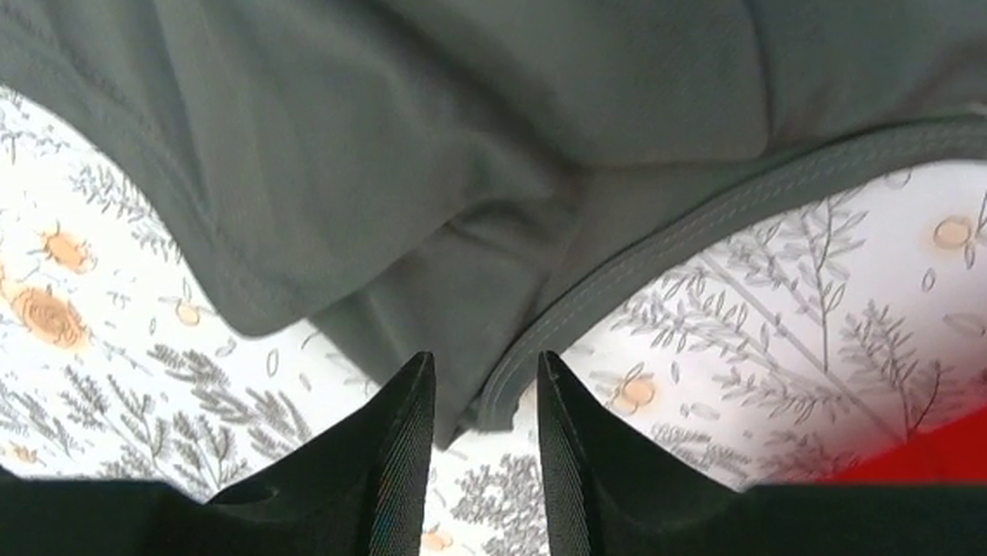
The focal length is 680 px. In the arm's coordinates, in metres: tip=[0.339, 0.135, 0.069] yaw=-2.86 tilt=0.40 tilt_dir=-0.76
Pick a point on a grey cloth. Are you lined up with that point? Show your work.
Grey cloth: pixel (404, 89)
Where the gripper would land: (520, 268)
Error right in the image ≈ -0.025 m
Error up in the image ≈ 0.051 m
Image right, in the arm's axes = (cos(yaw), sin(yaw)) = (cos(-2.86), sin(-2.86)) = (-0.961, -0.278)
Image up, in the arm's axes = (-sin(yaw), cos(yaw)) = (0.278, -0.961)
Move = error right × image right + error up × image up = -0.025 × (-0.961, -0.278) + 0.051 × (0.278, -0.961) = (0.038, -0.042) m
Target = tip + move = (0.339, 0.135) + (0.038, -0.042) = (0.377, 0.093) m
Length of the move = √(0.038² + (-0.042)²) = 0.057 m
Lined up (within 0.02 m)? 0.057 ≥ 0.02, so no
